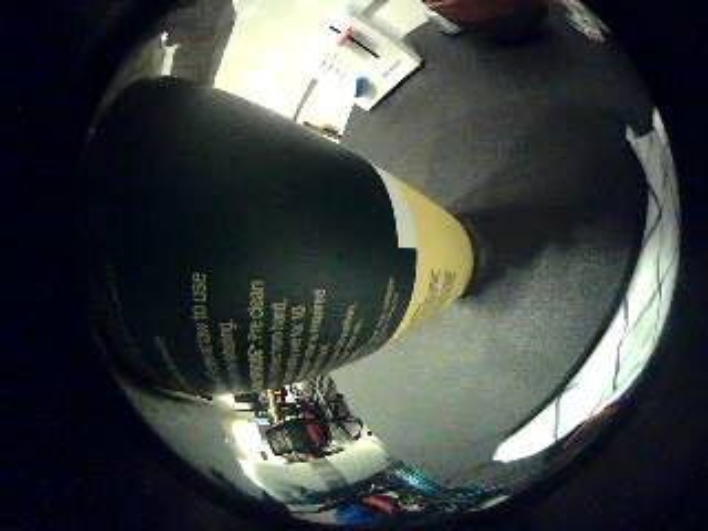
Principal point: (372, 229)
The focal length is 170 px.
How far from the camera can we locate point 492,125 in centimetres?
12.8

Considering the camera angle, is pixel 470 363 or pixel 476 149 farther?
pixel 476 149

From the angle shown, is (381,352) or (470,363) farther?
(381,352)

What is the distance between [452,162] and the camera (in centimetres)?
16.1

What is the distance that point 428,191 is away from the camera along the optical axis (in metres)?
0.181

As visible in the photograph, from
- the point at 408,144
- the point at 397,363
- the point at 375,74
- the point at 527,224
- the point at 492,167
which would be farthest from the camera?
the point at 375,74

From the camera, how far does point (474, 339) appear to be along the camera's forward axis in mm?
107

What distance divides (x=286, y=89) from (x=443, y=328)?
1.232 m

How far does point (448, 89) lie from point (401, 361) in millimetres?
355

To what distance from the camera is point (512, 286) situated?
9.8 centimetres

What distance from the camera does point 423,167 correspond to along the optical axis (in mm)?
192

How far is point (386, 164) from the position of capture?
254 millimetres

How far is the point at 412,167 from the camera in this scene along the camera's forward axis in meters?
0.206

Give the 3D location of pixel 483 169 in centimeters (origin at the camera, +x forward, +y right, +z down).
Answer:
(13.3, 9.8, -5.2)

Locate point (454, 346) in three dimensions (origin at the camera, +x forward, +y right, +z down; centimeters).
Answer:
(11.8, 6.8, 10.9)

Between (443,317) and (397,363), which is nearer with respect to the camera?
(443,317)

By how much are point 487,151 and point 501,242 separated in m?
0.086

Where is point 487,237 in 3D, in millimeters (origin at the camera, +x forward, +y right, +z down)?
(121, 91, 11)

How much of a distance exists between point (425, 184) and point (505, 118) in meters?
0.113

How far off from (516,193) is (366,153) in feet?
0.903

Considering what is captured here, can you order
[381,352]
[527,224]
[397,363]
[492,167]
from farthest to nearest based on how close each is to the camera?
[381,352], [397,363], [492,167], [527,224]

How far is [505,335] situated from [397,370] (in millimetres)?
132

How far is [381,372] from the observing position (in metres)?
0.169
